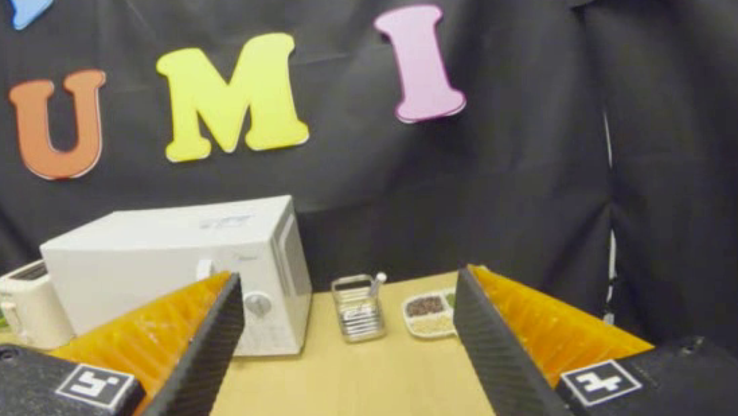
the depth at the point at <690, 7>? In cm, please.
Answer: 55.9
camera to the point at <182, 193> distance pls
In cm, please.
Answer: 94.4
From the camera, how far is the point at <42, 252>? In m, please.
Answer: 0.556
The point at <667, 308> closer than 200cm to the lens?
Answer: Yes.
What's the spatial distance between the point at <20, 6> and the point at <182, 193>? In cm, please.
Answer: 77.9
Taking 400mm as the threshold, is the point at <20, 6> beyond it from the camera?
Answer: Yes.
